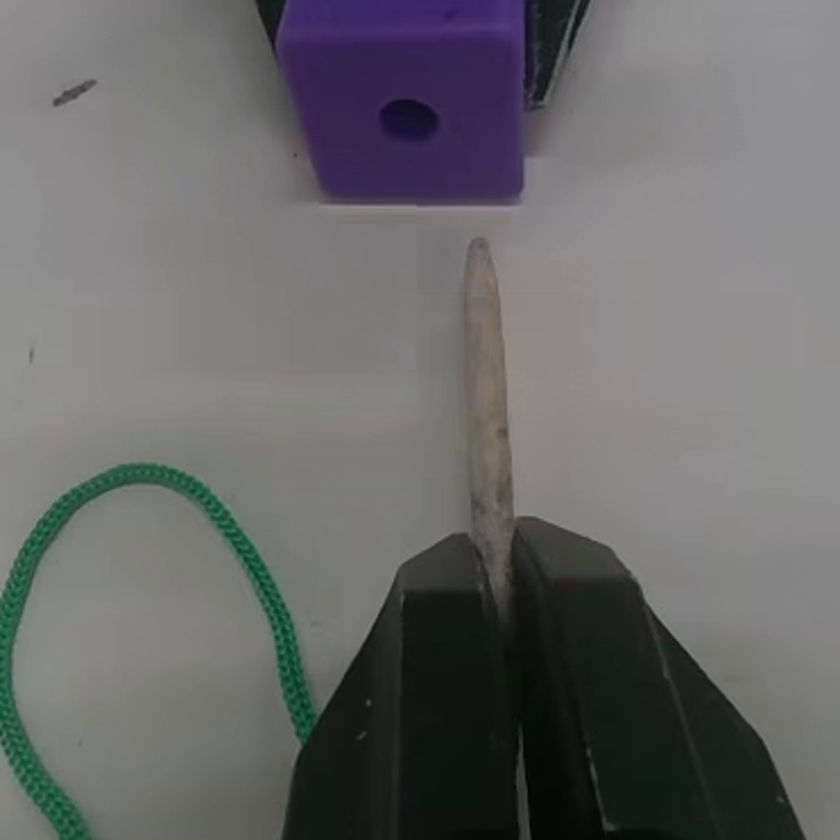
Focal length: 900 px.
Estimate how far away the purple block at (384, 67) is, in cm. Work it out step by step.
True size: about 2.9 cm
Edge pixels: (279, 66), (523, 70)
Apparent size = sqrt((523 - 279)^2 + (70 - 66)^2) = 244 px
Depth = focal length * true size / apparent size = 900 * 2.9 / 244 = 10.7 cm
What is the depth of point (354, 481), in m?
0.111
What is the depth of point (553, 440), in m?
0.110
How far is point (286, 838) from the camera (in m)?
0.063
